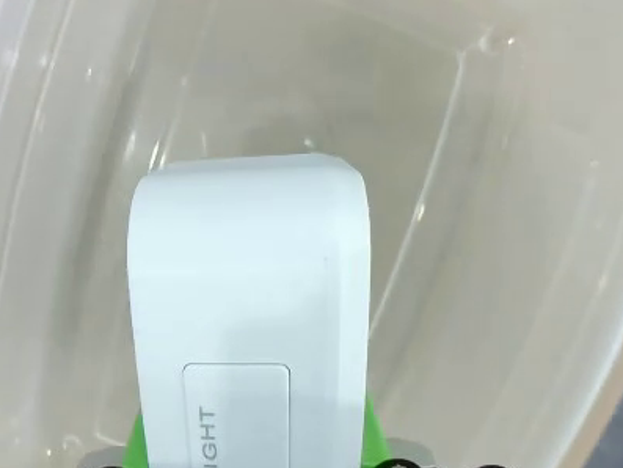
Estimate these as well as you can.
Question: Looking at this photo, what's the depth of the point at (165, 151)?
Answer: 9.4 inches.

Question: What's the spatial distance between the point at (165, 151) and the point at (488, 296)?
Answer: 6.2 inches.

Question: how far is the bare white clock at (250, 382) from the point at (400, 98) in real life
Answer: 6.9 inches.

